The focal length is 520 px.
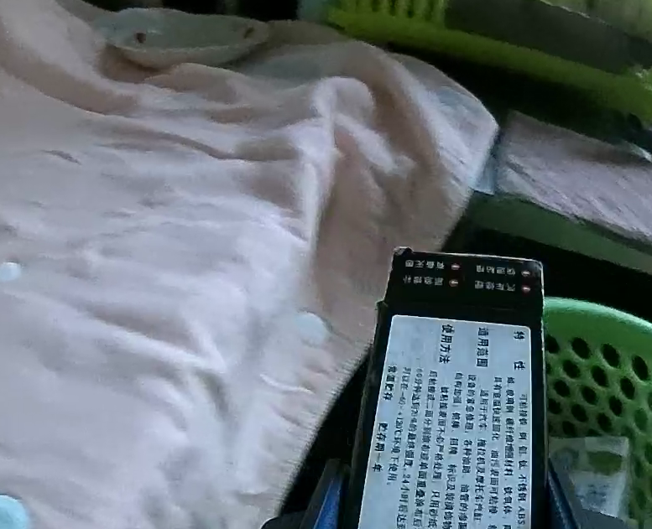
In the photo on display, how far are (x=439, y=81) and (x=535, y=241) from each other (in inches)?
6.67

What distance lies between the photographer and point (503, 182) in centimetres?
35.0

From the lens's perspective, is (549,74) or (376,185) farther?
(549,74)

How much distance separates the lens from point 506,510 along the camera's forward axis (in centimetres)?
9.1

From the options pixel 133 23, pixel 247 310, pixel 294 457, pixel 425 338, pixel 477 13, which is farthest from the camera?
pixel 133 23

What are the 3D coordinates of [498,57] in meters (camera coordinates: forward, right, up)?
(0.479, 0.162, 0.217)

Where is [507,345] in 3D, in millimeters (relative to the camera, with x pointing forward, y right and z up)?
(119, 44, -19)

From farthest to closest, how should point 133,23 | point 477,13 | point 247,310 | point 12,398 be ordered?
point 133,23
point 477,13
point 247,310
point 12,398

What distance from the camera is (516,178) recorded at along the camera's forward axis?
356 millimetres

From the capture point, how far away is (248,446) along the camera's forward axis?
0.911 feet

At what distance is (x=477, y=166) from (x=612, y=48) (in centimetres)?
22.5

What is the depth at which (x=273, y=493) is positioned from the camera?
274 mm

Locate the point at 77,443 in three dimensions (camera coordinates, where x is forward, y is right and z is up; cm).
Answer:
(18.5, -10.5, -6.6)

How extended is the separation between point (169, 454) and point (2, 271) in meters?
0.162

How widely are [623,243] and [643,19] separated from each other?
0.849 ft

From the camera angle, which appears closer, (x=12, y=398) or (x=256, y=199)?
(x=12, y=398)

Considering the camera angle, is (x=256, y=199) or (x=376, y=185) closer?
(x=256, y=199)

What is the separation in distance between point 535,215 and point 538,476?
27.4cm

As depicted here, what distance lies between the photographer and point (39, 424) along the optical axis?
19.0 cm

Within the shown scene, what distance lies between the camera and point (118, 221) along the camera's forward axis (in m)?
0.294

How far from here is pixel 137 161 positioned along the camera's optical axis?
13.65 inches

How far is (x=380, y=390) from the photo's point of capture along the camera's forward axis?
11.7 centimetres

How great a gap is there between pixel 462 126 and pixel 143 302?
0.266 metres
